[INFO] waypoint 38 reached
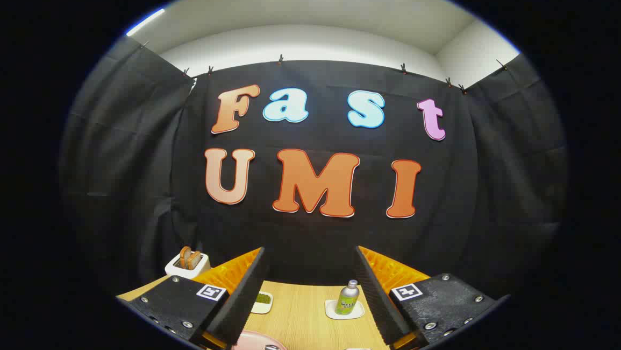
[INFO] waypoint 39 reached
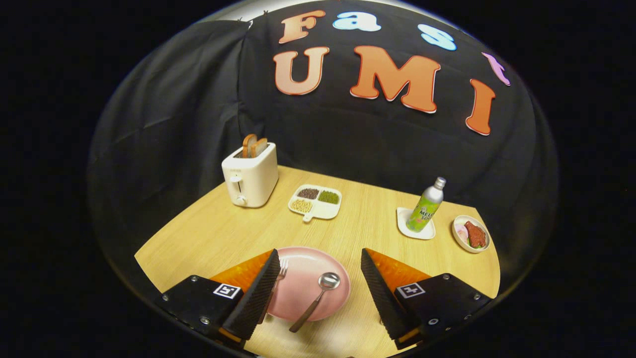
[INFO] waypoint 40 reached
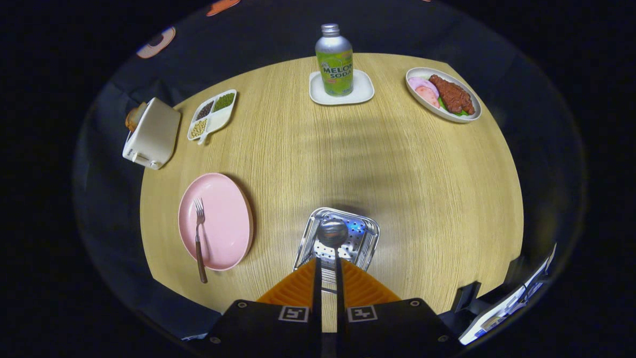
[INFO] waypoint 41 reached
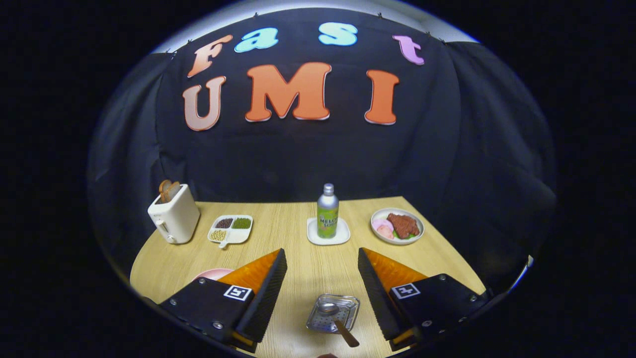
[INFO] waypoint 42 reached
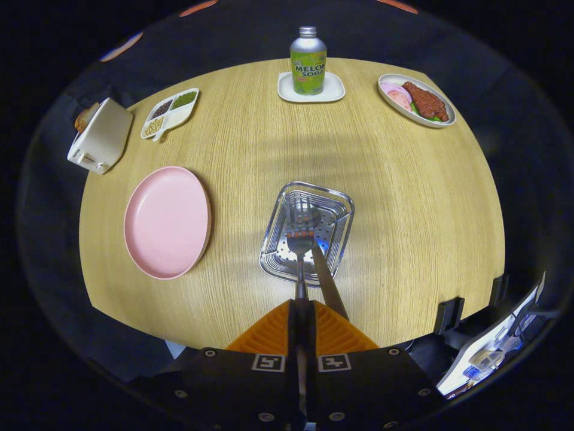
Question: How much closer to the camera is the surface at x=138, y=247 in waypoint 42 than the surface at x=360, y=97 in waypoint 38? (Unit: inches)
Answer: 19.4 inches

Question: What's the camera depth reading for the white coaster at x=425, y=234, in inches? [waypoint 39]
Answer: Around 16.2 inches

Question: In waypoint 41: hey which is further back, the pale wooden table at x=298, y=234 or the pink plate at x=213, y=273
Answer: The pale wooden table

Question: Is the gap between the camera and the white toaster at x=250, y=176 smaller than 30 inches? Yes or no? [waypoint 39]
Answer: Yes

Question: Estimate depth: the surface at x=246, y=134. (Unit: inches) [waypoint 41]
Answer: Around 25.3 inches

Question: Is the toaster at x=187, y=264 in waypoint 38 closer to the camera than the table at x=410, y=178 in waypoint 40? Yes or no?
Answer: No

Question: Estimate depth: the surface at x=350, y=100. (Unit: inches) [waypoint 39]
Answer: Around 23.6 inches

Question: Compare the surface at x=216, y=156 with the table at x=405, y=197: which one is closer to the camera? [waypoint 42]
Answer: The table at x=405, y=197

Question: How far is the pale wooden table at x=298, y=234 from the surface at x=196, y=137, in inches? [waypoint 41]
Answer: Around 29.5 inches

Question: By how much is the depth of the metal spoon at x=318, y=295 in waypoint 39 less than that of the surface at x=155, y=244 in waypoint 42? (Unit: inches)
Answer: 1.7 inches

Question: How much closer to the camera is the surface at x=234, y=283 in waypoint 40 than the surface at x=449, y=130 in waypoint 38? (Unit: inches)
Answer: 17.8 inches

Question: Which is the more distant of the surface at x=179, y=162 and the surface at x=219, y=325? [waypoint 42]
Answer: The surface at x=179, y=162

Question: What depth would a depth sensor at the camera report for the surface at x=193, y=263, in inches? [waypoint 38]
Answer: Around 16.5 inches

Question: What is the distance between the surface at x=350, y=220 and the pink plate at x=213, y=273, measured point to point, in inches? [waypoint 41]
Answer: Around 19.2 inches

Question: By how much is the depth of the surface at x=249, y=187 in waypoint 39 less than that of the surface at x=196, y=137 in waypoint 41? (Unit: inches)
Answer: 7.4 inches

